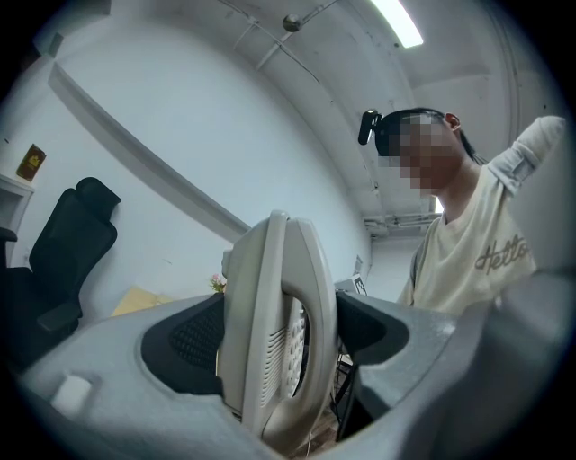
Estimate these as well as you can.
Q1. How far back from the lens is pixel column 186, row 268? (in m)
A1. 0.8 m

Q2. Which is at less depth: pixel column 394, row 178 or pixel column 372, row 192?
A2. pixel column 394, row 178

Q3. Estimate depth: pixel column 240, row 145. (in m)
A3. 1.0 m

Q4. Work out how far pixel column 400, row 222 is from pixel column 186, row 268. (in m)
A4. 3.1 m

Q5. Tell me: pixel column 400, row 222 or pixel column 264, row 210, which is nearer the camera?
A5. pixel column 264, row 210

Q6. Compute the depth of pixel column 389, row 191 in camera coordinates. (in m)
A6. 2.0 m

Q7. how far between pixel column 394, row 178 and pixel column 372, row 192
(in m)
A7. 0.4 m

